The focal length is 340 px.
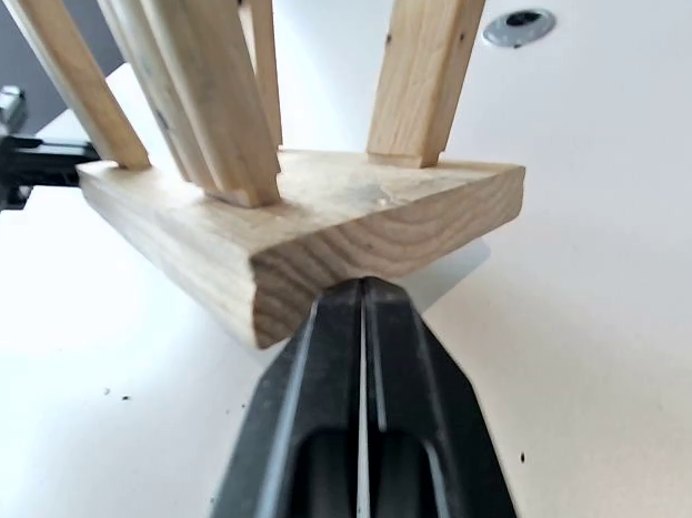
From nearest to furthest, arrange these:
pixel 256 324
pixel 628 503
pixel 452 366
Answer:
pixel 452 366, pixel 256 324, pixel 628 503

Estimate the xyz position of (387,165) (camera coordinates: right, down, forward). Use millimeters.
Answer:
(20, -45, 164)

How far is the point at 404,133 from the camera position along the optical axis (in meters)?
0.154

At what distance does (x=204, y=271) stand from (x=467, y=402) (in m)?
0.078

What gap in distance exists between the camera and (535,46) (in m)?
0.288

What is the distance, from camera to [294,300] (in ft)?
0.291

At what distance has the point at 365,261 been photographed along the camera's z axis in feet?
0.332

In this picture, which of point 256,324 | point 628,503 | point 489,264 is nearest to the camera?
point 256,324

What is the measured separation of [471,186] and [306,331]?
0.295 feet

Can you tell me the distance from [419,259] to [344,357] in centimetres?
6.6

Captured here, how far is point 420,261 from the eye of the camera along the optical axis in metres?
0.121

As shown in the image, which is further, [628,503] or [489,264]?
[489,264]

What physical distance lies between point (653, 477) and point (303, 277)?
0.479 feet

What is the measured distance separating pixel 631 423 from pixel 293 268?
144 mm

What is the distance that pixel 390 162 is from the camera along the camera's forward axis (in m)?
0.165

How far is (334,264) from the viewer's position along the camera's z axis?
3.68 inches

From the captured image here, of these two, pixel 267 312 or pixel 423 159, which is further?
pixel 423 159

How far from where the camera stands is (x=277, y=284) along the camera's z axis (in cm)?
8.4

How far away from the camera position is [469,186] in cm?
12.5

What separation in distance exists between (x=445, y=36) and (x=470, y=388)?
0.125 meters

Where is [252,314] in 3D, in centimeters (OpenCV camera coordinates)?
(-2.3, 1.4, 8.4)

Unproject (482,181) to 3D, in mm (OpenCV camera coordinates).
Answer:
(52, -29, 130)

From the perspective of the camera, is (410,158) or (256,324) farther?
(410,158)
